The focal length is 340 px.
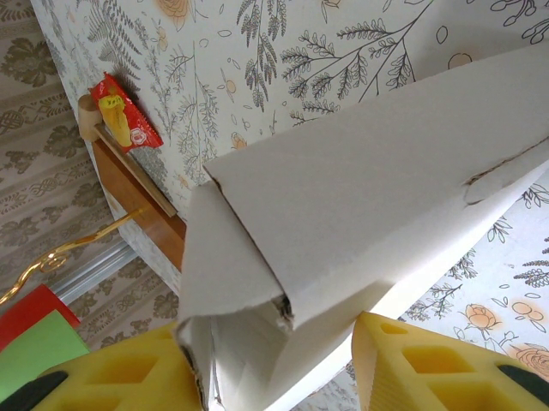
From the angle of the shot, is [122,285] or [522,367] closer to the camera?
[522,367]

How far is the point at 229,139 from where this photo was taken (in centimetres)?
27.0

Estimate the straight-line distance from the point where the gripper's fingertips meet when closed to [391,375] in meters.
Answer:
0.037

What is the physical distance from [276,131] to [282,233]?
0.557ft

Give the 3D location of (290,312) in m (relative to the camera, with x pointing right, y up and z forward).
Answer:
(0.002, -0.020, 0.062)

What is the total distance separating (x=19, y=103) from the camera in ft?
1.528

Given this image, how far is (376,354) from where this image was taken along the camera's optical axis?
0.071 m

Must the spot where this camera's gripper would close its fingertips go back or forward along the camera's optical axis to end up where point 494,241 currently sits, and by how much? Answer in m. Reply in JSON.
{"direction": "forward", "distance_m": 0.071}

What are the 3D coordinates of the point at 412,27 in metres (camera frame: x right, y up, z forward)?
(0.056, 0.074, 0.137)

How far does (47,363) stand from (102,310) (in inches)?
16.96

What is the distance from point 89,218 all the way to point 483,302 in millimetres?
738

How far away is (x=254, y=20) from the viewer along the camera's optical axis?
189 mm

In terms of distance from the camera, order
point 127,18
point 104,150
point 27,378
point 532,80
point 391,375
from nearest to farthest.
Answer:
point 391,375 → point 532,80 → point 127,18 → point 27,378 → point 104,150

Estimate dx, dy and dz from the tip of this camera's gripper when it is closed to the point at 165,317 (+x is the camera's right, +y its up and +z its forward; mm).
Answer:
(-259, -224, 680)

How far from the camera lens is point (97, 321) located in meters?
0.743

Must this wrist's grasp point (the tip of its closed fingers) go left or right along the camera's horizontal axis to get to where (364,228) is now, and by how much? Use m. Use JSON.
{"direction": "right", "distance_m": 0.017}

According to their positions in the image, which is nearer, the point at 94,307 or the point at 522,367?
the point at 522,367

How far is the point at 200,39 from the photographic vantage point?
0.229 meters

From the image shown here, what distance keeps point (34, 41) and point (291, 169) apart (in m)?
0.520

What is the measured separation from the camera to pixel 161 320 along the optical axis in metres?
0.766

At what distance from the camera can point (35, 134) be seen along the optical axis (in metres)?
0.509

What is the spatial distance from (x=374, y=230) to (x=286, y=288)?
0.023 m

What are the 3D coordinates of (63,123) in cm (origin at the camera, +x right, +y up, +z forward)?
(-34.3, 13.1, 53.4)

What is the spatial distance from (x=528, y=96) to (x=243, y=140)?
0.188 m

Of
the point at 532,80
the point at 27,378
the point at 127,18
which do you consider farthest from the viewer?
the point at 27,378

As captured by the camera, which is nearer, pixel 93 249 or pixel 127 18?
pixel 127 18

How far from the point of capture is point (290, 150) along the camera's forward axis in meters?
0.085
